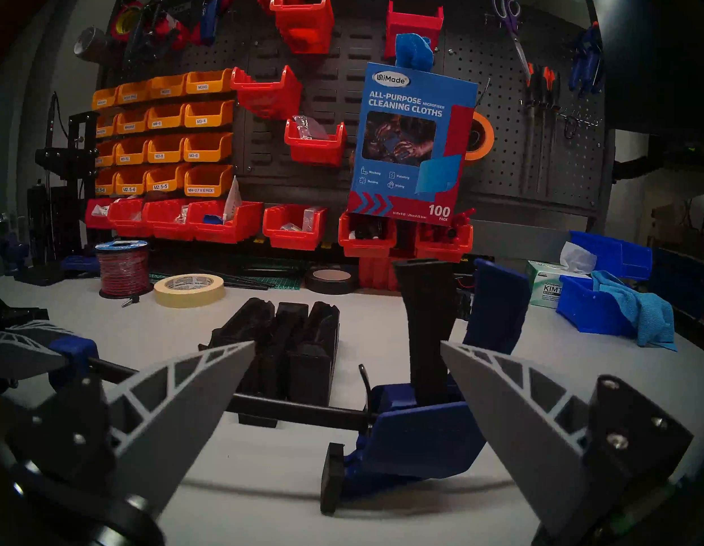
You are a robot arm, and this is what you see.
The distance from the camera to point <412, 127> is 41.8 centimeters.
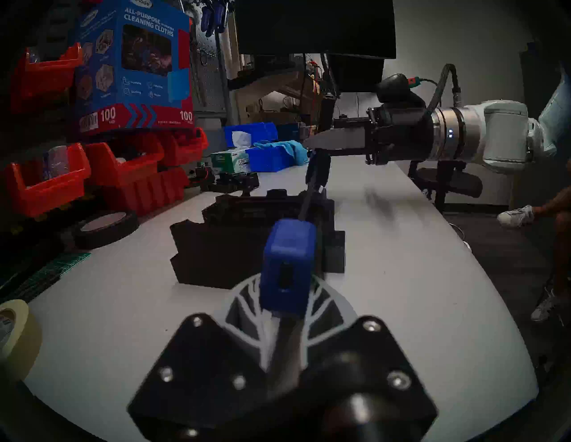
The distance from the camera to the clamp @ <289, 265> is 10.0 centimeters.
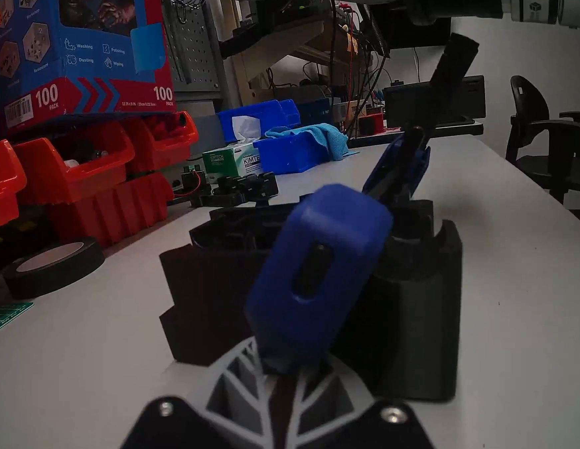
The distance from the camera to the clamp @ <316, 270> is 8.0 centimeters.
